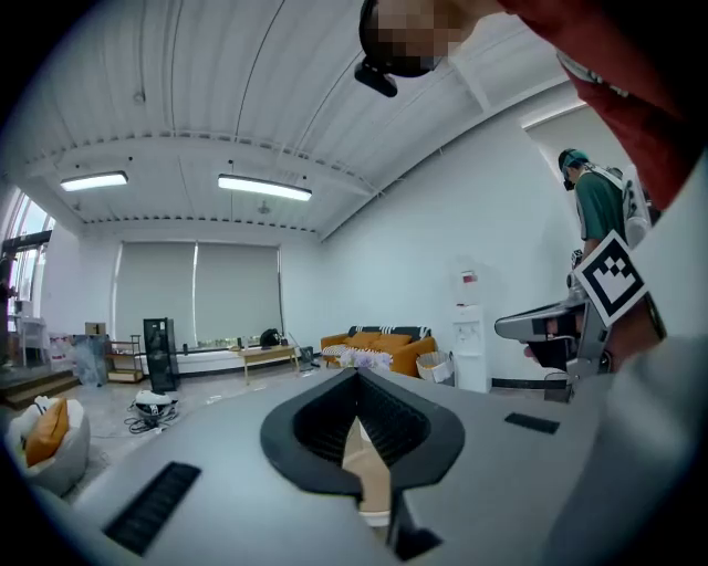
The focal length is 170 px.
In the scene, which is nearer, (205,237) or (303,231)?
(205,237)

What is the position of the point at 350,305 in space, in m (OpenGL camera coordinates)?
(-0.089, -0.420, -3.267)

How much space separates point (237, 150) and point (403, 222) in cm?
226.7

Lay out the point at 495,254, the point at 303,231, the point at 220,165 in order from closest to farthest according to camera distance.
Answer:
the point at 495,254
the point at 220,165
the point at 303,231

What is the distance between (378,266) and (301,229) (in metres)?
2.172

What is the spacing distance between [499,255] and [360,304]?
2.241 m

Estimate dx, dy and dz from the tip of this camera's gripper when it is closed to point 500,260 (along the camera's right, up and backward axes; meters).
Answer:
(1.346, 0.278, -1.143)

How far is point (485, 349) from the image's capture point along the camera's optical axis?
1.143 m

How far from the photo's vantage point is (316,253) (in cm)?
375.7

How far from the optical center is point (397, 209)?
2.248 m

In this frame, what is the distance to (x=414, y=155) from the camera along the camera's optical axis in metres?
1.758

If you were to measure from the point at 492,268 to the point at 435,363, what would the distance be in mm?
1061

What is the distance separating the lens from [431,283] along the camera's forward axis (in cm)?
187.7

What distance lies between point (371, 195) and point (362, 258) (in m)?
1.070

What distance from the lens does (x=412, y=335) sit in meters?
1.926

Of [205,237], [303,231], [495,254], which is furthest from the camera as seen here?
[303,231]

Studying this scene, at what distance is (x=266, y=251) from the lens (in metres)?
3.152

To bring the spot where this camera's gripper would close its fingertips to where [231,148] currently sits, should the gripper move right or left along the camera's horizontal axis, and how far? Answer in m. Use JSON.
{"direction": "left", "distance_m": 1.393}

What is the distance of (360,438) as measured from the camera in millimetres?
476

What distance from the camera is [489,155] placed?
1166mm

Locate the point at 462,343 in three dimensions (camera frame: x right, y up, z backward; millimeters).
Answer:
(961, -523, -1286)

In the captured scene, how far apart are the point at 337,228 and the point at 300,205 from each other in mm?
927

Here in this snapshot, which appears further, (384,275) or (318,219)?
(318,219)

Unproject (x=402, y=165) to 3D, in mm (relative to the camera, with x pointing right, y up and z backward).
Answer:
(640, 1615, -1929)

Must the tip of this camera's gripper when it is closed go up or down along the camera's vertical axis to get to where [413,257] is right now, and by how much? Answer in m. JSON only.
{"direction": "up", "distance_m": 0.411}

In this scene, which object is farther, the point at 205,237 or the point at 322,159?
the point at 205,237

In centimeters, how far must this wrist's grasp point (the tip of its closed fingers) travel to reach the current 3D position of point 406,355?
161.3
